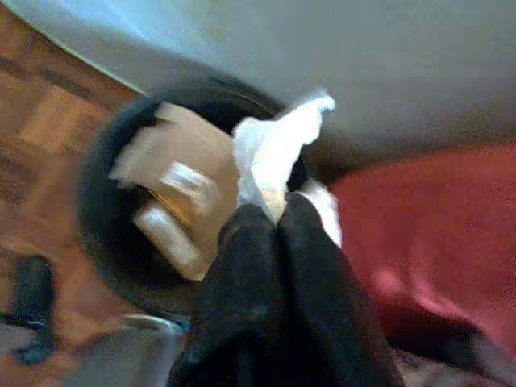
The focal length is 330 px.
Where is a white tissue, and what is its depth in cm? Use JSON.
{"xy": [268, 147], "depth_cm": 9.5}
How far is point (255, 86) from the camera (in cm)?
40.7
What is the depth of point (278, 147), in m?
0.096
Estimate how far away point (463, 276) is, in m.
0.182
